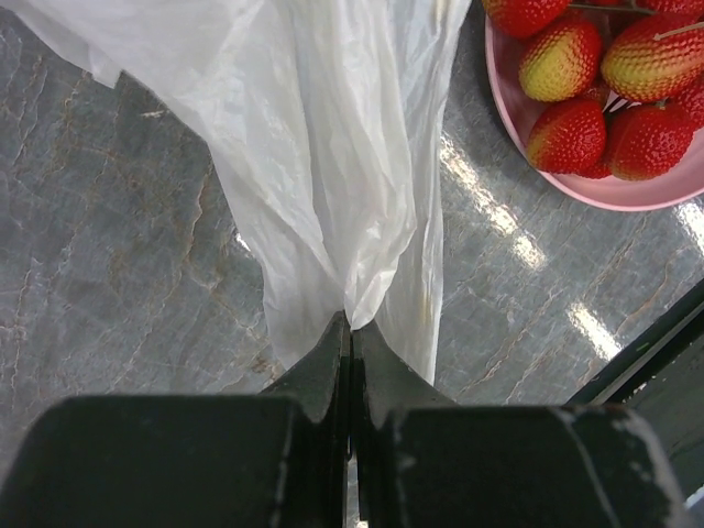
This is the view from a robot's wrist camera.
The straight-line distance between the gripper tips and the plastic bag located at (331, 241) is 0.030 metres.
I need to move sideways to line up with the pink plate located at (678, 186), and the move is 0.200 metres right.
Only counting the approach direction, the pink plate is forward of the fingertip plane by 0.125 metres.
